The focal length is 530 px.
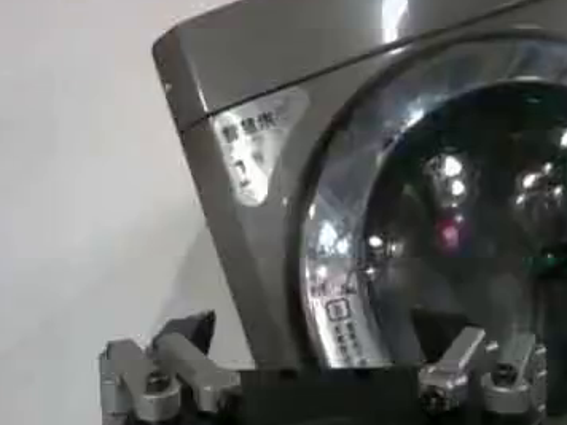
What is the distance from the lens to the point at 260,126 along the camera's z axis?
646 millimetres

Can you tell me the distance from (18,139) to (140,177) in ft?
1.22

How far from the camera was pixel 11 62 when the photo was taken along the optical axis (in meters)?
1.56

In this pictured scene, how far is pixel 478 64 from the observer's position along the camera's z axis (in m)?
0.63

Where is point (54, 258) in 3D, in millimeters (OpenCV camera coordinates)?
(-616, 124, 1431)

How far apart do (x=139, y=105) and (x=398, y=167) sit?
109.9 centimetres

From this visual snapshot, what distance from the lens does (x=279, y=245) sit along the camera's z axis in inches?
24.75

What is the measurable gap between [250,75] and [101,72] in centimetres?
106.2

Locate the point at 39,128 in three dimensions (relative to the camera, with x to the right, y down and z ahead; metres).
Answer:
(-0.701, -0.243, 1.515)

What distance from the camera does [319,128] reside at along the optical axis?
2.114 feet

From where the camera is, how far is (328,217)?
0.61 m

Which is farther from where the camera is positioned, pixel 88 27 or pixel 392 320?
pixel 88 27

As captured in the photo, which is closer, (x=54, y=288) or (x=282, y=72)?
(x=282, y=72)

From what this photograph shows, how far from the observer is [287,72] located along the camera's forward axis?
653 millimetres

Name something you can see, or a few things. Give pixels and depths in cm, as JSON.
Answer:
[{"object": "door", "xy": [516, 202], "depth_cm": 66.2}]

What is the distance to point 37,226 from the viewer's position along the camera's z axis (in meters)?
1.45

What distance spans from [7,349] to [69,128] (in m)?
0.62
